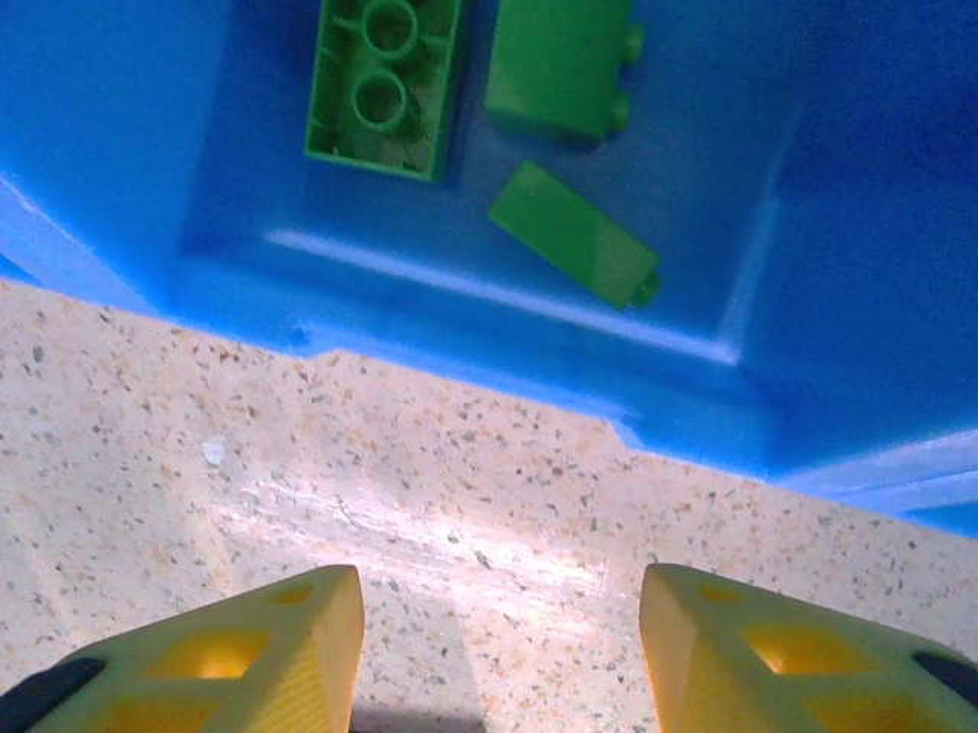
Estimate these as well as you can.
Query: In a y-up frame laid over the photo, is the y component of the offset vector from the small green studded plastic brick near (561, 52) toward the green lego near (538, 209) positive or negative?
Result: negative
Query: In a y-up frame laid over the photo, is the y component of the offset vector from the green lego near (538, 209) toward the small green studded plastic brick near (561, 52) positive or negative?
Result: positive
